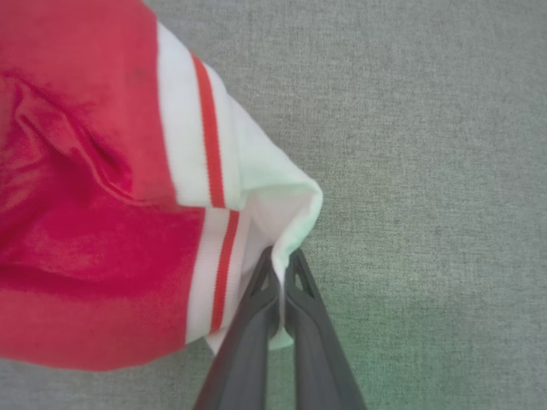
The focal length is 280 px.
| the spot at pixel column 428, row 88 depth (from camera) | 14 centimetres |
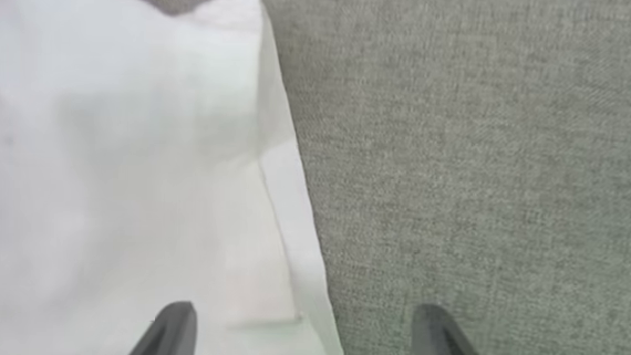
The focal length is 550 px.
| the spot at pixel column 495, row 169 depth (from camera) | 14 centimetres |
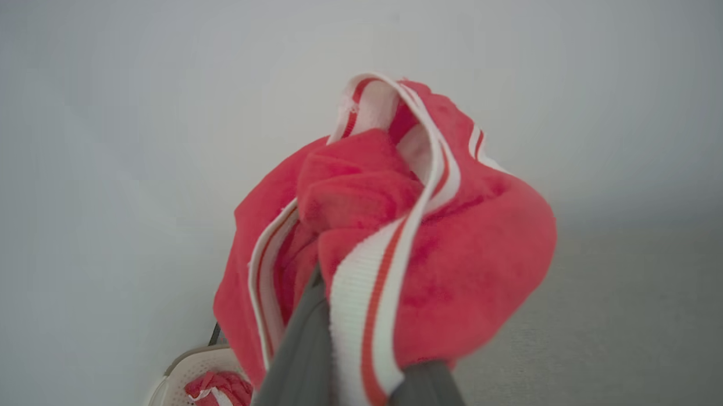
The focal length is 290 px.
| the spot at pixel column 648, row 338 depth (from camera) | 36 centimetres |
